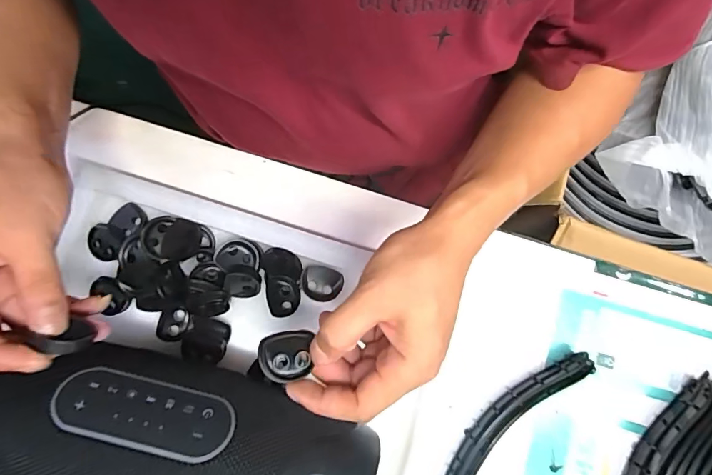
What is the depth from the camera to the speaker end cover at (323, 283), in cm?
37.2
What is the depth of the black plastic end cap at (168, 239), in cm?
36.6
